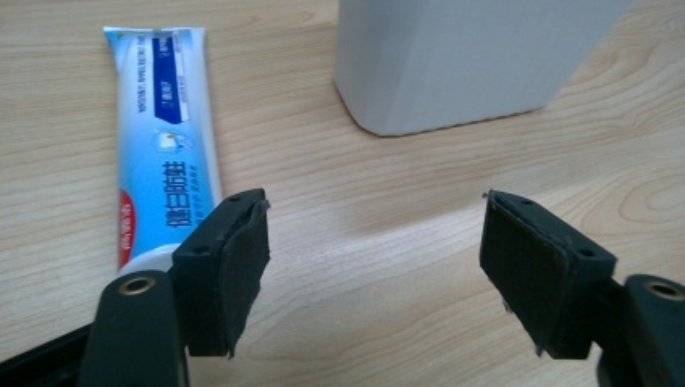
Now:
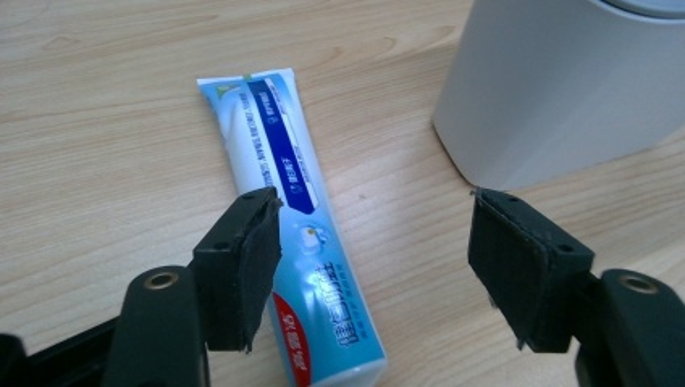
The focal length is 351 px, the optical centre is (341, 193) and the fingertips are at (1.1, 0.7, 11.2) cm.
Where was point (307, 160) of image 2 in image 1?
[192, 89]
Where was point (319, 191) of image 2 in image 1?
[195, 111]
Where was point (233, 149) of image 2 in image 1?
[121, 80]
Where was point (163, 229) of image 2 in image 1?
[36, 151]
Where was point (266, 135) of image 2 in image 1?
[153, 65]
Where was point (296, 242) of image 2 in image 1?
[150, 142]
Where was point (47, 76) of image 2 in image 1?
out of view
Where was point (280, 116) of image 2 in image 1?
[172, 53]
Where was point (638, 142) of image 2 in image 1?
[524, 103]
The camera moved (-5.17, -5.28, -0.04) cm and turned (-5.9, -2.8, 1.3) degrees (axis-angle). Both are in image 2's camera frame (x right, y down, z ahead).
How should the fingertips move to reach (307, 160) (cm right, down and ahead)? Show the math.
Match in image 1: (192, 89)
Lens distortion: small
Without the rotation = (192, 89) rotated by (5.9, 2.8, -1.3) degrees = (204, 54)
Disparity in y = 54 - 160 = -106 px
Pixels from centre = 54 - 193 = -139 px
Depth = (focal length * move down - pixels from centre * move ahead) / disparity = (351 * (-5.28) - (-139) * (-0.04)) / (-106) = (-1853.28 - 5.56) / (-106) = -1858.84 / (-106) = 17.5 cm
Right of the camera = (x - centre x) * depth / focal length = (307 - 341) * 17.5 / 351 = -1.7 cm
Down from the camera = (y - centre y) * depth / focal length = (160 - 193) * 17.5 / 351 = -1.6 cm
From the fingertips = (right, down, depth) - fingertips = (-1.7, -1.6, 17.5) - (1.1, 0.7, 11.2) = (-2.8, -2.3, 6.3) cm
If I closed now, would that point be between the fingertips? no
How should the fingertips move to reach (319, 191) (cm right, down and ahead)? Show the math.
Match in image 1: (195, 111)
Lens distortion: small
Without the rotation = (195, 111) rotated by (5.9, 2.8, -1.3) degrees = (209, 77)
Disparity in y = 77 - 191 = -114 px
Pixels from centre = 77 - 193 = -116 px
Depth = (focal length * move down - pixels from centre * move ahead) / disparity = (351 * (-5.28) - (-116) * (-0.04)) / (-114) = (-1853.28 - 4.64) / (-114) = -1857.92 / (-114) = 16.3 cm
Right of the camera = (x - centre x) * depth / focal length = (319 - 341) * 16.3 / 351 = -1.0 cm
Down from the camera = (y - centre y) * depth / focal length = (191 - 193) * 16.3 / 351 = -0.1 cm
From the fingertips = (right, down, depth) - fingertips = (-1.0, -0.1, 16.3) - (1.1, 0.7, 11.2) = (-2.1, -0.8, 5.1) cm
If I closed now, would that point be between the fingertips? no
